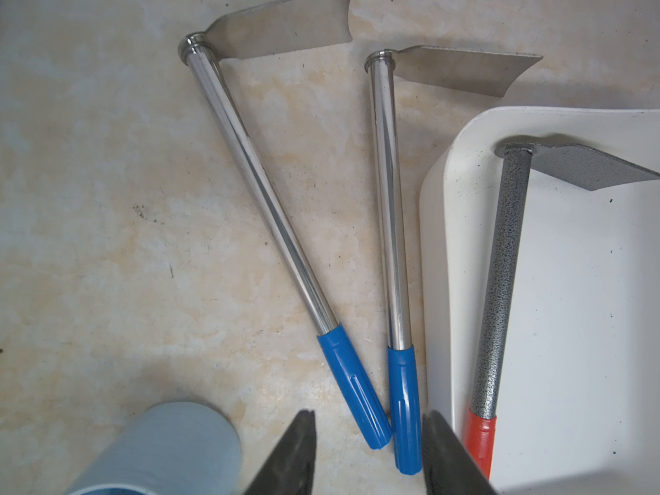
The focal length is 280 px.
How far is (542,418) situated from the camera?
0.855 ft

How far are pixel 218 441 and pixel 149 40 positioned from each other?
1.026 feet

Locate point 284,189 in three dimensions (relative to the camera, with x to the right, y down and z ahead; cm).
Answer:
(-3.9, -4.8, 25.7)

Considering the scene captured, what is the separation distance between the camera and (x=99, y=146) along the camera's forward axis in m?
0.250

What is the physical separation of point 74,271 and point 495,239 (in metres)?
0.350

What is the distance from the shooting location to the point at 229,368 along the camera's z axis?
255 millimetres

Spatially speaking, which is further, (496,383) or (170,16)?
(170,16)

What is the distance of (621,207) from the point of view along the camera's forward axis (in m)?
0.263

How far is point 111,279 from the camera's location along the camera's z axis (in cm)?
25.1

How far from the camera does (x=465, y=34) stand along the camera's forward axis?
0.854ft

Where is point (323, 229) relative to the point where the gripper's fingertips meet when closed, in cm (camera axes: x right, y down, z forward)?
(-1.4, -6.8, 16.5)

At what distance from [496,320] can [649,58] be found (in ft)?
1.062

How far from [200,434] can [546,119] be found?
33.4 cm

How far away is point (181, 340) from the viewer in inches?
9.98

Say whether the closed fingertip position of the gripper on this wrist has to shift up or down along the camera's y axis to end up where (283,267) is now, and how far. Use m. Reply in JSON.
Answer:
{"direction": "up", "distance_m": 0.035}

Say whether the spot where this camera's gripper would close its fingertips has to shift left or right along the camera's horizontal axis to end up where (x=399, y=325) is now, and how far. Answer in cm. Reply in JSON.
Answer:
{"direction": "right", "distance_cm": 5.3}

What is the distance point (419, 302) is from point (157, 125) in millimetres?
275

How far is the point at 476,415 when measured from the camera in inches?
8.95

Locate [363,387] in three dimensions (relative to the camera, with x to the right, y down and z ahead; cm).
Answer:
(3.1, 11.6, 23.9)

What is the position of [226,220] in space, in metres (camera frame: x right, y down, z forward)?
(-0.089, -0.022, 0.255)

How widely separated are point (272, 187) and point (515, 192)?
0.644 feet

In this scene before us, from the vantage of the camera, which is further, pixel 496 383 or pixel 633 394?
pixel 633 394

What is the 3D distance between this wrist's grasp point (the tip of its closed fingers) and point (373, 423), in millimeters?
176

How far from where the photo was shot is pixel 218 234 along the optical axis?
0.835 ft

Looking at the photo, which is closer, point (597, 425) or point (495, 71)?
point (495, 71)
